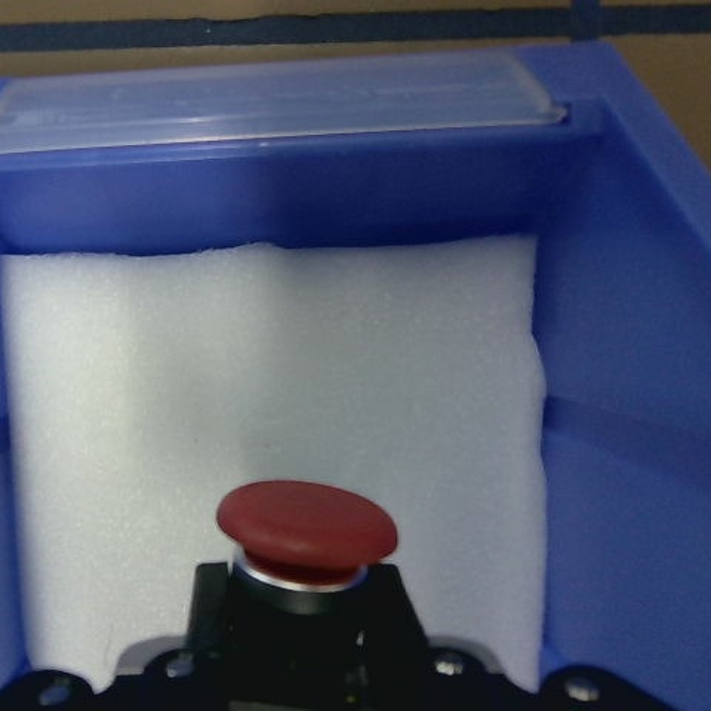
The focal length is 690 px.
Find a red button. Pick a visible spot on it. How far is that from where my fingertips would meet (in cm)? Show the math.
Where the fingertips would meet: at (305, 603), depth ≈ 16.0 cm
Red button: at (302, 532), depth ≈ 14.0 cm
Forward = object depth - fingertip depth = 14.0 - 16.0 = -2.0 cm
Right of the fingertips ≈ -0.2 cm
Down from the fingertips ≈ -2.2 cm
Total distance = √(forward² + right² + down²) = √((-2.0)² + (-0.2)² + (-2.2)²) = 3.0 cm
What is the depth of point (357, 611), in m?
0.133
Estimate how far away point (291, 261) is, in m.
0.214
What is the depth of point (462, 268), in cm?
21.6
